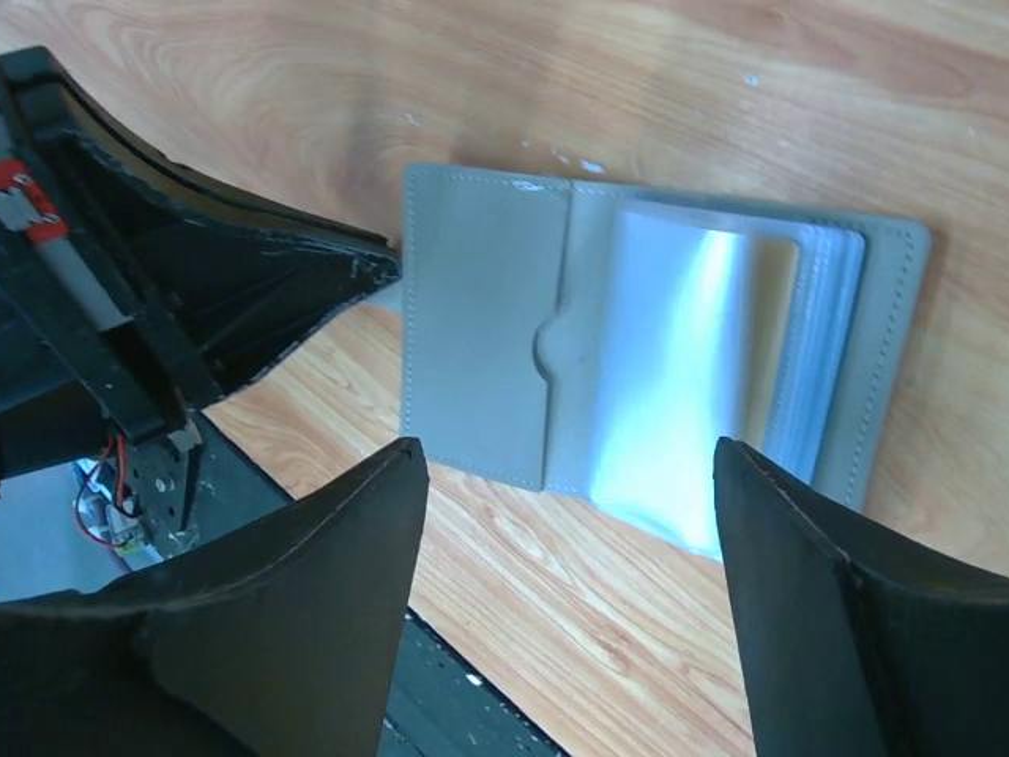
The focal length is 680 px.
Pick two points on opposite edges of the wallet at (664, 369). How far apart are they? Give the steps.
Real size: about 15.4 cm
Edges: (404, 337), (890, 397)
Apparent size = sqrt((890 - 404)^2 + (397 - 337)^2) = 490 px
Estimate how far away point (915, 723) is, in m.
0.06
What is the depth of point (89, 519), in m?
0.44
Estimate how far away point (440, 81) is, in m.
0.24
